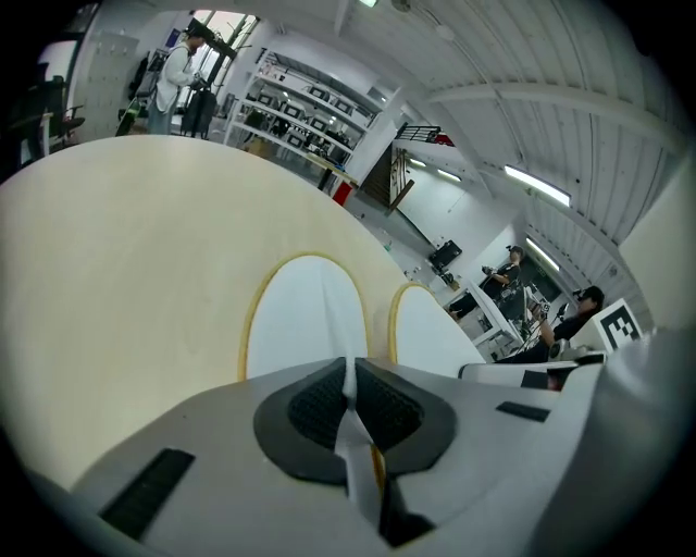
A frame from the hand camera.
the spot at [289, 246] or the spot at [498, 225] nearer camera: The spot at [289, 246]
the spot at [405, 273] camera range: 2.67m
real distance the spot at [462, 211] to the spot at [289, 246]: 5.96m
